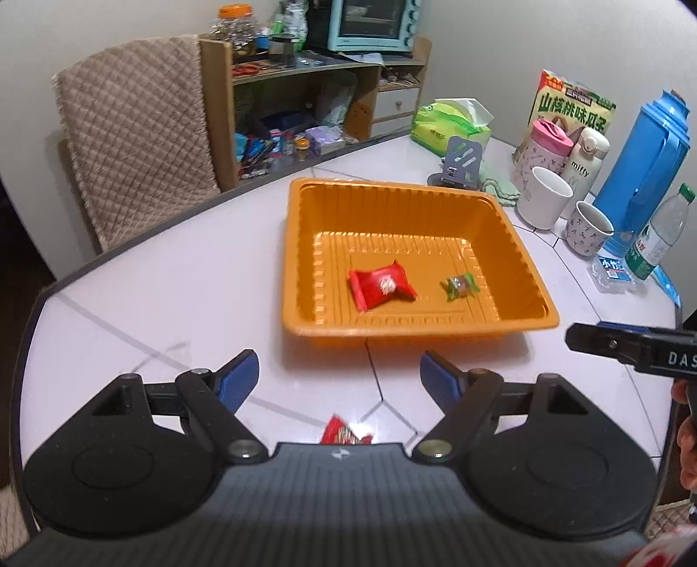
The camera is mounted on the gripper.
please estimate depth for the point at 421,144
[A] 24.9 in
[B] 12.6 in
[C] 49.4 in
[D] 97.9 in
[A]
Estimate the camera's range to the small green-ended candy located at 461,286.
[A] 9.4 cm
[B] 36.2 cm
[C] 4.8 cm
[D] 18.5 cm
[B]
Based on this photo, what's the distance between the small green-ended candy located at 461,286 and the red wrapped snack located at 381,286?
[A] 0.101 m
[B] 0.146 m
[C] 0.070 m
[A]
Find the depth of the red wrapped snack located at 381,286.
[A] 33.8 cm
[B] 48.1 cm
[A]
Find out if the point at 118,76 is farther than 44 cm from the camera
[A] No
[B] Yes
[B]
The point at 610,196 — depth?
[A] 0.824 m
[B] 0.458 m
[B]
